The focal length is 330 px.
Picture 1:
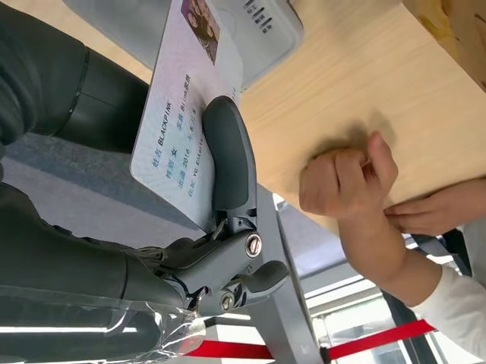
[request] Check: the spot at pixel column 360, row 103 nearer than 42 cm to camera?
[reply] Yes.
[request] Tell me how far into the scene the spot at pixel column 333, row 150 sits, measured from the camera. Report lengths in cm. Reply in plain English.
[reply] The spot at pixel column 333, row 150 has a depth from the camera of 35.6 cm.
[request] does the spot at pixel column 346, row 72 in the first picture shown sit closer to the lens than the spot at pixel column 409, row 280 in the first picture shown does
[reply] Yes.
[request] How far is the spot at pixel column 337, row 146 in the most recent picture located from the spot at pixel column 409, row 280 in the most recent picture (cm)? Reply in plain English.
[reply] The spot at pixel column 409, row 280 in the most recent picture lies at a distance from the spot at pixel column 337, row 146 in the most recent picture of about 30.4 cm.
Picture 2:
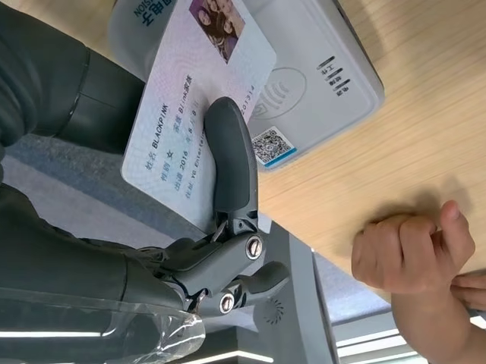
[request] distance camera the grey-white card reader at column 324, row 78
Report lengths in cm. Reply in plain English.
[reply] The distance between the lens and the grey-white card reader at column 324, row 78 is 15.5 cm.
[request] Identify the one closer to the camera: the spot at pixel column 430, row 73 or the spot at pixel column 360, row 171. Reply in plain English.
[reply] Comparing the spot at pixel column 430, row 73 with the spot at pixel column 360, row 171, the nearer to the camera is the spot at pixel column 430, row 73.
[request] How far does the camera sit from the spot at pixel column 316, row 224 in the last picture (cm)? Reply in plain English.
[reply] The camera depth at the spot at pixel column 316, row 224 in the last picture is 31.5 cm.
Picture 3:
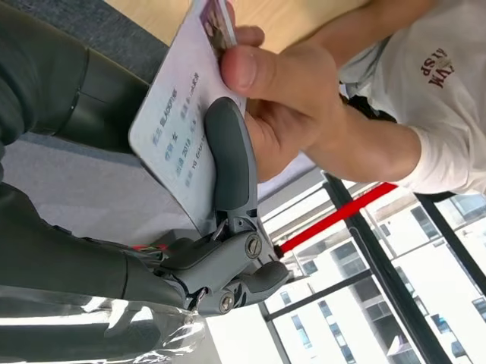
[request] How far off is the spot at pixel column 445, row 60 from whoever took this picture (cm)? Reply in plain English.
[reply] The camera depth at the spot at pixel column 445, row 60 is 63.2 cm.
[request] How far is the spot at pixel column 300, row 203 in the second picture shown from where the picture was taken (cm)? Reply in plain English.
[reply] The distance from the camera to the spot at pixel column 300, row 203 in the second picture shown is 28.7 cm.
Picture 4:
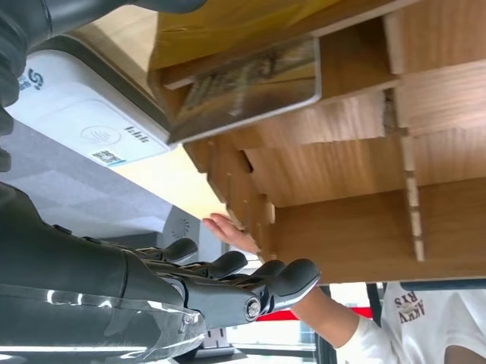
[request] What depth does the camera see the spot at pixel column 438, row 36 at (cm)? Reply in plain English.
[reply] The camera is separated from the spot at pixel column 438, row 36 by 13.5 cm.
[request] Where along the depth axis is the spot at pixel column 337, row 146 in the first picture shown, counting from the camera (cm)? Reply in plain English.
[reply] Seen from the camera, the spot at pixel column 337, row 146 in the first picture shown lies at a depth of 35.7 cm.
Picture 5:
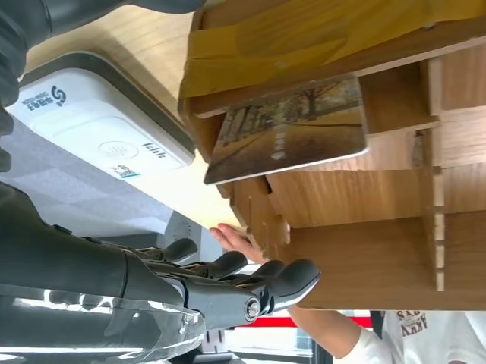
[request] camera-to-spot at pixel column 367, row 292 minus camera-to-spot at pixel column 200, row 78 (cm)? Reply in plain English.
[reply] Relative to the spot at pixel column 200, row 78, the spot at pixel column 367, row 292 is further back by 7.2 cm.
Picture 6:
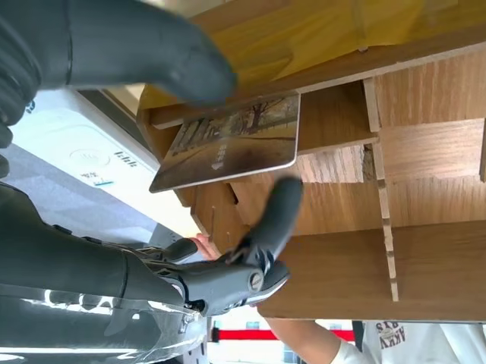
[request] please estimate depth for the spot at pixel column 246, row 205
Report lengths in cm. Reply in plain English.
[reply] The spot at pixel column 246, row 205 appears at a camera distance of 23.9 cm.
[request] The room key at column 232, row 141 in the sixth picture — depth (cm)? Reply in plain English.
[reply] Looking through the camera, the room key at column 232, row 141 in the sixth picture is about 11.8 cm away.
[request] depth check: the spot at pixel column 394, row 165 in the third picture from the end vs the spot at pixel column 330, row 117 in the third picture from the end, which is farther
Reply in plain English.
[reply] Between the spot at pixel column 394, row 165 in the third picture from the end and the spot at pixel column 330, row 117 in the third picture from the end, the more distant from the lens is the spot at pixel column 394, row 165 in the third picture from the end.
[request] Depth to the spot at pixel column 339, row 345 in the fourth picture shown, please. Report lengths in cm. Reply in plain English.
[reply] The camera sees the spot at pixel column 339, row 345 in the fourth picture shown at a depth of 75.7 cm.
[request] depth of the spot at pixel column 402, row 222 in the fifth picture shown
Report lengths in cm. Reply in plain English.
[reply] The camera is separated from the spot at pixel column 402, row 222 in the fifth picture shown by 22.7 cm.
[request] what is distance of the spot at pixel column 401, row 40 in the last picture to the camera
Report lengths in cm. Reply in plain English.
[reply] From where the picture was taken, the spot at pixel column 401, row 40 in the last picture is about 11.2 cm away.
